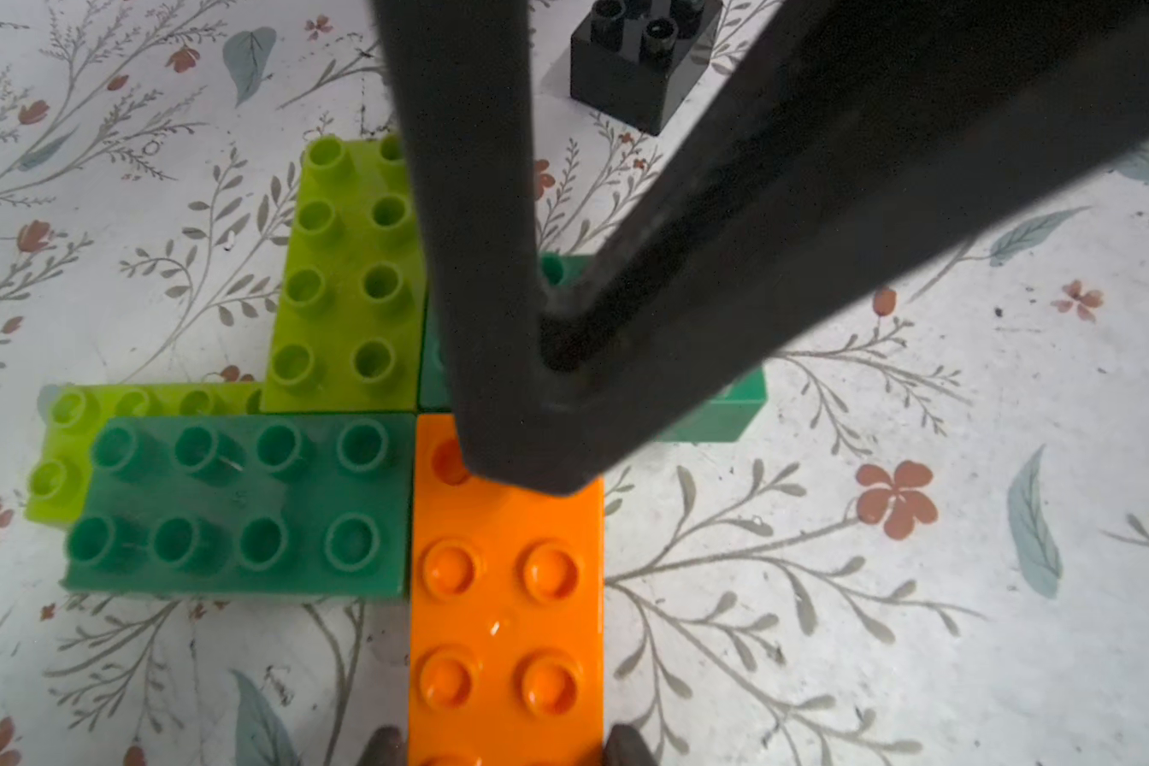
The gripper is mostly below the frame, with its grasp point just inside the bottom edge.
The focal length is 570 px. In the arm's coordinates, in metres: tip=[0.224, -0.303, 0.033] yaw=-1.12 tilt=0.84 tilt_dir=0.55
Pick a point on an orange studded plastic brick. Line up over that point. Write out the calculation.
Orange studded plastic brick: at (503, 631)
Going straight down, the gripper lands at: (514, 753)
Gap right in the image ≈ 0.000 m
Gap up in the image ≈ 0.017 m
Image right, in the arm's axes = (cos(yaw), sin(yaw)) = (cos(-1.12), sin(-1.12)) = (0.436, -0.900)
Image up, in the arm's axes = (-sin(yaw), cos(yaw)) = (0.900, 0.436)
Move = gap right · image right + gap up · image up = 0.000 · (0.436, -0.900) + 0.017 · (0.900, 0.436) = (0.015, 0.007) m
Target = tip + move = (0.224, -0.303) + (0.015, 0.007) = (0.239, -0.296) m
Distance to move = √(0.015² + 0.007²) = 0.017 m
Lined up to begin with (within 0.02 m)? 0.017 < 0.02, so yes
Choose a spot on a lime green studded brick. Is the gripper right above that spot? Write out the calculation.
Lime green studded brick: at (348, 279)
Going straight down, the gripper lands at: (514, 753)
Gap right in the image ≈ -0.031 m
Gap up in the image ≈ 0.077 m
Image right, in the arm's axes = (cos(yaw), sin(yaw)) = (cos(-1.12), sin(-1.12)) = (0.436, -0.900)
Image up, in the arm's axes = (-sin(yaw), cos(yaw)) = (0.900, 0.436)
Move = gap right · image right + gap up · image up = -0.031 · (0.436, -0.900) + 0.077 · (0.900, 0.436) = (0.056, 0.061) m
Target = tip + move = (0.224, -0.303) + (0.056, 0.061) = (0.280, -0.242) m
Distance to move = √(0.056² + 0.061²) = 0.083 m
Lined up (within 0.02 m)? 0.083 ≥ 0.02, so no
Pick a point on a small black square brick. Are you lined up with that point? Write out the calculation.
Small black square brick: at (642, 56)
Going straight down, the gripper lands at: (514, 753)
Gap right in the image ≈ 0.033 m
Gap up in the image ≈ 0.150 m
Image right, in the arm's axes = (cos(yaw), sin(yaw)) = (cos(-1.12), sin(-1.12)) = (0.436, -0.900)
Image up, in the arm's axes = (-sin(yaw), cos(yaw)) = (0.900, 0.436)
Move = gap right · image right + gap up · image up = 0.033 · (0.436, -0.900) + 0.150 · (0.900, 0.436) = (0.149, 0.036) m
Target = tip + move = (0.224, -0.303) + (0.149, 0.036) = (0.373, -0.267) m
Distance to move = √(0.149² + 0.036²) = 0.153 m
Lined up (within 0.02 m)? 0.153 ≥ 0.02, so no
